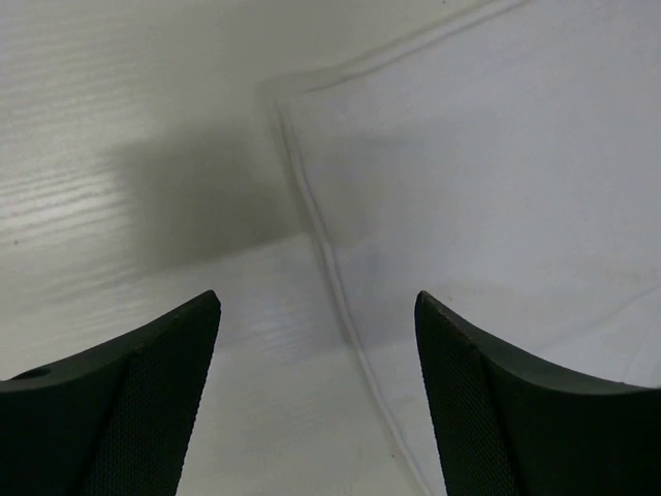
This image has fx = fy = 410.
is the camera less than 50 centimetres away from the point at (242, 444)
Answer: yes
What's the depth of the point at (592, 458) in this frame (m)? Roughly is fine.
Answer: 0.05 metres.
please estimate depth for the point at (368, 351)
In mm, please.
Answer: I'd estimate 210 millimetres.
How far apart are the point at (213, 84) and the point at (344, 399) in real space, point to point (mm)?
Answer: About 163 millimetres.
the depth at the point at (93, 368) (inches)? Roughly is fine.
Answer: It's roughly 3 inches from the lens.
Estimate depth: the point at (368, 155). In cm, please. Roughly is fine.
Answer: The point at (368, 155) sits about 18 centimetres away.
